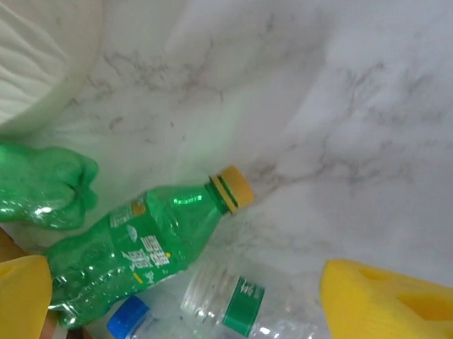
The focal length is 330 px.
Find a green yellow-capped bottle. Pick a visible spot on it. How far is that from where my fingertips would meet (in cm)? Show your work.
Where the fingertips would meet: pixel (186, 275), depth ≈ 9.3 cm
Green yellow-capped bottle: pixel (142, 251), depth ≈ 21.1 cm
Forward = object depth - fingertip depth = 21.1 - 9.3 = 11.8 cm
Right of the fingertips ≈ -2.7 cm
Down from the fingertips ≈ 3.0 cm
Distance = √(forward² + right² + down²) = √(11.8² + (-2.7)² + 3.0²) = 12.5 cm
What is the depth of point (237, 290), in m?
0.223
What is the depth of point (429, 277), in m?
0.239
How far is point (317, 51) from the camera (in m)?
0.264
